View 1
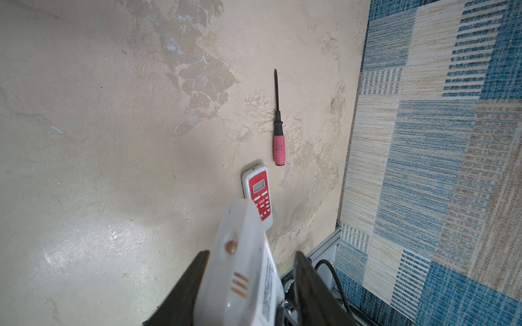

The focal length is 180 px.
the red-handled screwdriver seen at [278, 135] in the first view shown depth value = 34.6 cm.
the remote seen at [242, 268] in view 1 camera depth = 8.2 cm.
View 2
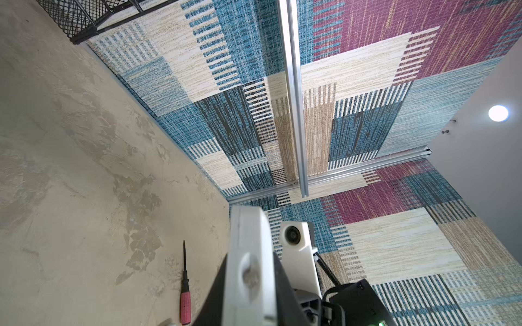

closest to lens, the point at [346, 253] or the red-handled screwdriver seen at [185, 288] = The red-handled screwdriver seen at [185, 288].
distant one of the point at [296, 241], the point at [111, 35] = The point at [111, 35].
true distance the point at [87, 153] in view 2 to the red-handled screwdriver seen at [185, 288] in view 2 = 34.3 cm.
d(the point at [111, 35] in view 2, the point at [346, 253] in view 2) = 94.0 cm.
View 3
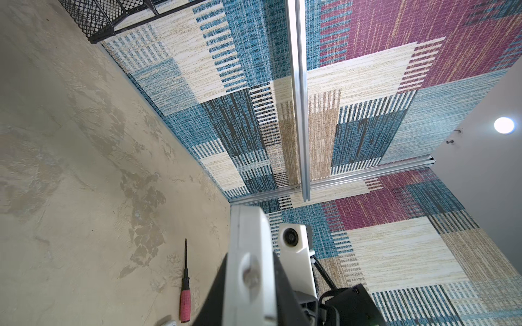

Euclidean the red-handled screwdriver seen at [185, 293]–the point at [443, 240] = 88.9 cm.
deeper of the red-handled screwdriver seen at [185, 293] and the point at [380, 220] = The point at [380, 220].
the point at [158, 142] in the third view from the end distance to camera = 22.5 cm.
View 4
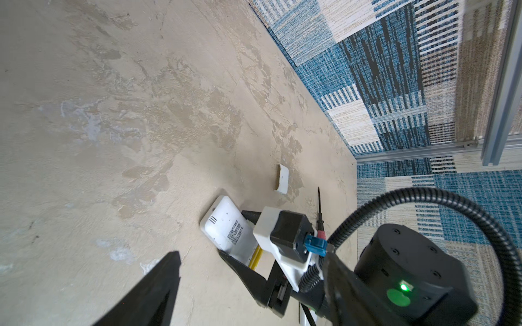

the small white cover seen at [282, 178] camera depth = 37.1 cm.
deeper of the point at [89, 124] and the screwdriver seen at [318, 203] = The screwdriver seen at [318, 203].
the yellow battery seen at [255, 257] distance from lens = 28.0 cm.
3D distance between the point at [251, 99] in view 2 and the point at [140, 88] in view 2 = 28.4 cm.
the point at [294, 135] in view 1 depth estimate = 39.7 cm.
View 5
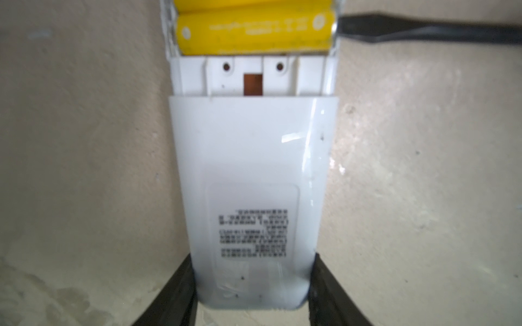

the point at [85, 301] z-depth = 9.9 cm.
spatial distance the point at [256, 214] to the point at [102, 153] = 6.2 cm.
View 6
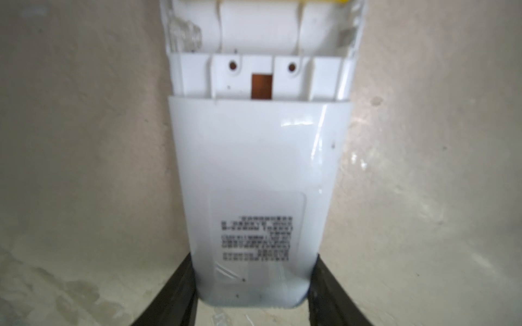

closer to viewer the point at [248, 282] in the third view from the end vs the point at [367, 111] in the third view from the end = The point at [248, 282] in the third view from the end.
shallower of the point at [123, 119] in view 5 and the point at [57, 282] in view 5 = The point at [123, 119] in view 5.
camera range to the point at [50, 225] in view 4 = 14.9 cm.
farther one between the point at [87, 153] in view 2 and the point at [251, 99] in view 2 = The point at [251, 99] in view 2.
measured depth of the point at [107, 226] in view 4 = 17.5 cm.
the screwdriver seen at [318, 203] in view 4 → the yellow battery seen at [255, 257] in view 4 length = 29.1 cm.
